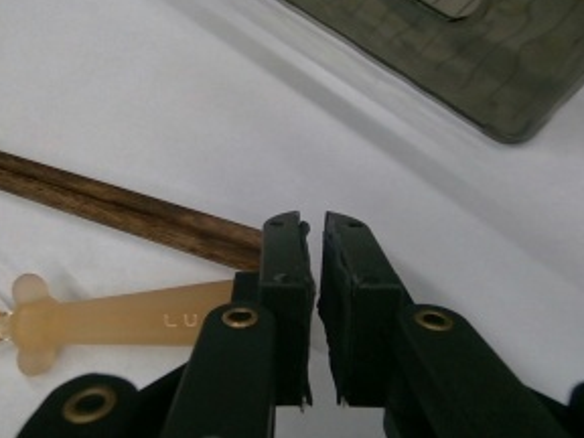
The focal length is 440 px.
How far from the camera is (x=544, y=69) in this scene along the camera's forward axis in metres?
0.13

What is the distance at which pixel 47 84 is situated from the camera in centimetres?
15.8

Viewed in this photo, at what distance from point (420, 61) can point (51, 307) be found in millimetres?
140

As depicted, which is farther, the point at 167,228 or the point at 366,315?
the point at 167,228

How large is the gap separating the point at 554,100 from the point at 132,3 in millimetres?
159

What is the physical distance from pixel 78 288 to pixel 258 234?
5.6cm

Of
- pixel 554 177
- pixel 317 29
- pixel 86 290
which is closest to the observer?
pixel 86 290

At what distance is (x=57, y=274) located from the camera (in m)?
0.13

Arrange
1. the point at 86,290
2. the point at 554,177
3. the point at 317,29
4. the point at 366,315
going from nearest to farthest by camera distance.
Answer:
1. the point at 366,315
2. the point at 86,290
3. the point at 554,177
4. the point at 317,29

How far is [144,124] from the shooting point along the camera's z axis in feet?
0.50

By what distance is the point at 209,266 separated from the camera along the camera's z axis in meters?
0.13

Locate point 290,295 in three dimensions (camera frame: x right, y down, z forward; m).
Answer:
(0.000, 0.012, 0.071)

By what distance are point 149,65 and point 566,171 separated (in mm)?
151

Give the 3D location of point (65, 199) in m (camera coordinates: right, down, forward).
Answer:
(-0.072, -0.006, 0.137)

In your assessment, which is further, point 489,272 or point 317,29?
point 317,29

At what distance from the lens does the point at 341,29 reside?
16.5 cm

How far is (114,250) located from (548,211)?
136 mm

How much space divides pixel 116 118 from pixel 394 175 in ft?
0.32

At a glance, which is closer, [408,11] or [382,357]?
[382,357]

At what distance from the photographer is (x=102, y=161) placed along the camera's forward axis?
0.476ft

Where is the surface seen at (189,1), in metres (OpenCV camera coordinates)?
(-0.042, -0.090, 0.178)

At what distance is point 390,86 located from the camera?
0.16 metres

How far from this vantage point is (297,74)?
0.16 meters
